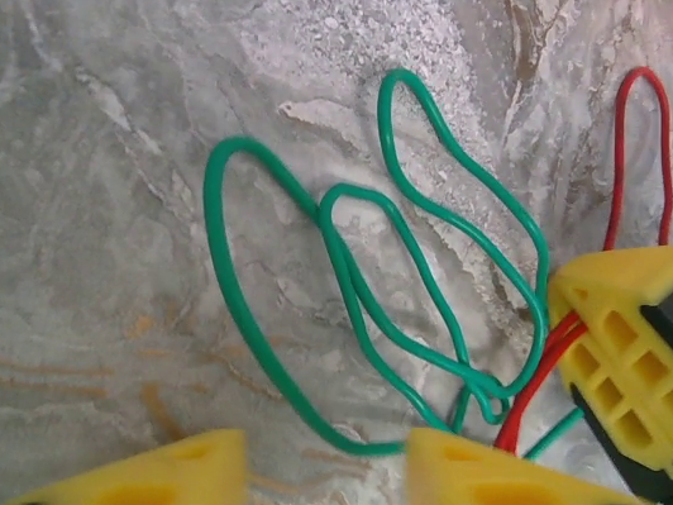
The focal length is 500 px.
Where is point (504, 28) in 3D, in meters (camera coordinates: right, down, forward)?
(0.050, -0.067, 0.151)

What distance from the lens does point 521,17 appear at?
0.517 feet

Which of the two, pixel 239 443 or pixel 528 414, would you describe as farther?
pixel 528 414

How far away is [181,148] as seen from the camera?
0.088m

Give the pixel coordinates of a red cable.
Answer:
(614, 205)

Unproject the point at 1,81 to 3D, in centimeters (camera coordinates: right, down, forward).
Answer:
(-4.9, -2.5, 7.1)

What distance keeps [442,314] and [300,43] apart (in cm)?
7.6

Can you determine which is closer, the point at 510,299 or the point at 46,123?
the point at 46,123

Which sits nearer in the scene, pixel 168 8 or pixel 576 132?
pixel 168 8

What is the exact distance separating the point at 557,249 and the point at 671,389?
5.9cm

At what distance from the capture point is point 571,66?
0.178 metres

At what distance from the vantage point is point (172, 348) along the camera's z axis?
0.287ft

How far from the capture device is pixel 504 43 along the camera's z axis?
0.151 m

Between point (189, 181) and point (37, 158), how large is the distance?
0.97 inches

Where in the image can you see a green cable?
(342, 268)

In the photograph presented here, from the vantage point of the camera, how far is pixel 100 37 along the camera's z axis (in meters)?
0.079

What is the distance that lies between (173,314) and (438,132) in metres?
0.083

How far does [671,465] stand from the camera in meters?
0.131

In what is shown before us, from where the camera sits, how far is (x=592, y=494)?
2.61 inches
